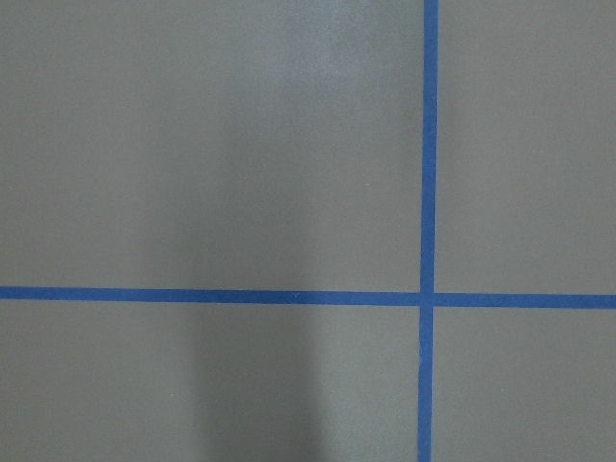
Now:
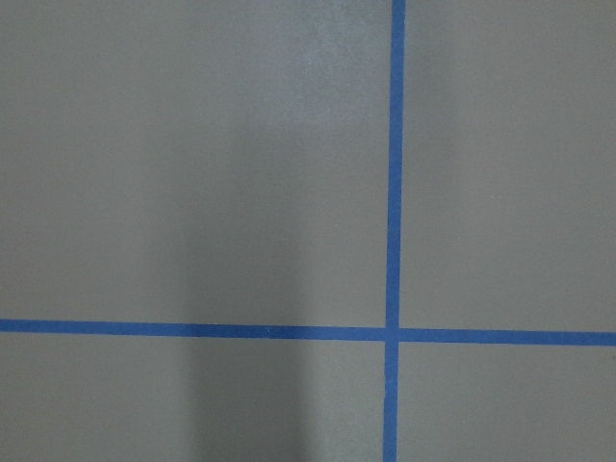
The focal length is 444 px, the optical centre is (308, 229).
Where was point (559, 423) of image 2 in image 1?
[605, 391]
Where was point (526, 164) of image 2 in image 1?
[570, 115]
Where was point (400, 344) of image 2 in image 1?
[436, 308]
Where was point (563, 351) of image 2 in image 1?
[609, 315]
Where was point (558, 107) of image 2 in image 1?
[606, 53]
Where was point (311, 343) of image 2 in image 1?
[340, 308]
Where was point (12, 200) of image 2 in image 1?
[24, 163]
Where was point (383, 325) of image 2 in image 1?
[417, 290]
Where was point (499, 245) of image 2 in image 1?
[541, 203]
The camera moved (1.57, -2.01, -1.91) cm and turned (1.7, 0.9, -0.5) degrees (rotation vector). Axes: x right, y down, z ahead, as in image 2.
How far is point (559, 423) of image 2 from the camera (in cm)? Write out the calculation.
In image 1: (605, 391)
Lens distortion: small
With the camera's turn undone = (605, 391) rotated by (-1.7, -0.9, 0.5) degrees = (597, 407)
Disparity in x = 597 - 559 = 38 px
Pixels from centre = 597 - 308 = 289 px
Depth = (focal length * move right - pixels from centre * move ahead) / disparity = (444 * 1.57 - 289 * (-1.91)) / 38 = (697.08 - (-551.99)) / 38 = 1249.07 / 38 = 32.9 cm
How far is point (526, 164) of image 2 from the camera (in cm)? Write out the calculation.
In image 1: (570, 115)
Lens distortion: small
With the camera's turn undone = (570, 115) rotated by (-1.7, -0.9, 0.5) degrees = (560, 132)
Disparity in x = 560 - 526 = 34 px
Pixels from centre = 560 - 308 = 252 px
Depth = (focal length * move right - pixels from centre * move ahead) / disparity = (444 * 1.57 - 252 * (-1.91)) / 34 = (697.08 - (-481.32)) / 34 = 1178.4 / 34 = 34.7 cm
